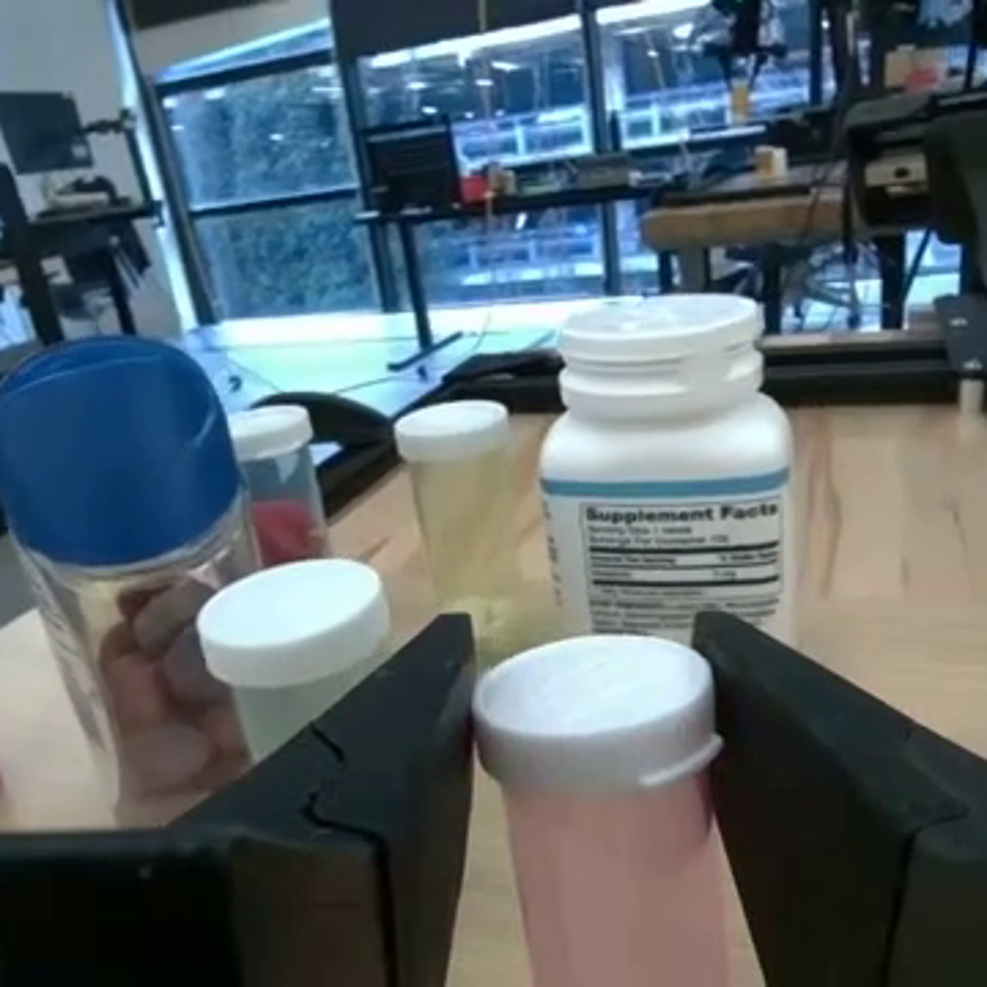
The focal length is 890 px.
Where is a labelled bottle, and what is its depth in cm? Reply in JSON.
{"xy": [659, 470], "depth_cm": 16.7}
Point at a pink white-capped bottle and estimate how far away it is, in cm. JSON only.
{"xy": [593, 796], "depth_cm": 8.9}
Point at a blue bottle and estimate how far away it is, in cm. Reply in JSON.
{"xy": [119, 481], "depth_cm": 14.2}
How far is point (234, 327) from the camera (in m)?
4.685
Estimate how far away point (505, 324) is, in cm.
387.0
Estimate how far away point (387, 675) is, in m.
0.087
